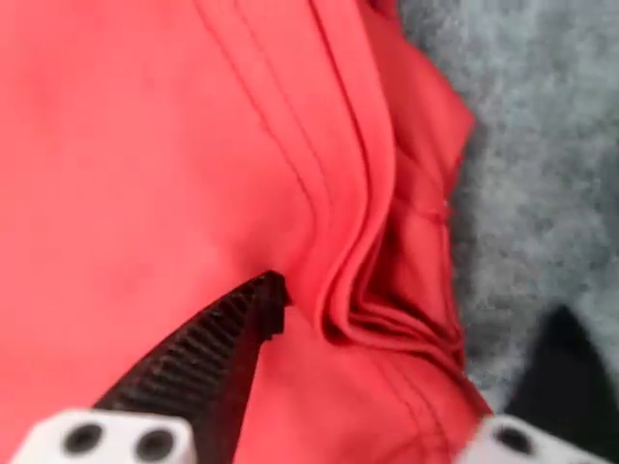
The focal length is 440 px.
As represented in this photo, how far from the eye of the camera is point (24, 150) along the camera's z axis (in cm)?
12.3

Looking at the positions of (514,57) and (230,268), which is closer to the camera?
(514,57)

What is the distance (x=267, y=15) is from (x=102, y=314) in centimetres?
10.2

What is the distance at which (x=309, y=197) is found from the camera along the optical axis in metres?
0.113

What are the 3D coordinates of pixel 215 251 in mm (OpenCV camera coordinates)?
(-26, 7, 126)

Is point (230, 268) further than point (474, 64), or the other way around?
point (230, 268)

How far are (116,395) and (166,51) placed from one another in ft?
0.260

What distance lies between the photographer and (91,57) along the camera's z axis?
0.112 meters

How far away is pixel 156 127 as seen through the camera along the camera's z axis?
0.116 m

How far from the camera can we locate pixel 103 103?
0.116 meters

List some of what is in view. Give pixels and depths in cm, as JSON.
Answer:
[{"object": "red shirt", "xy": [145, 174], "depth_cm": 12.2}]

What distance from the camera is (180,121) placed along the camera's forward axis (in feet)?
0.375

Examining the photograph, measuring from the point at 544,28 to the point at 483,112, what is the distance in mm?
20

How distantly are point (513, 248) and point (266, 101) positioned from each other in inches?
2.87

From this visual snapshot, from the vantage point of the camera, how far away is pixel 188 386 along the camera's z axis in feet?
0.282

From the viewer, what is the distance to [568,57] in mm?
95

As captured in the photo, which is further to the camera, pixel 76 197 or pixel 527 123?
pixel 76 197

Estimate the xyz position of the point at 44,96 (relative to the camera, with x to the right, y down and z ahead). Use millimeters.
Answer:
(-69, -35, 117)
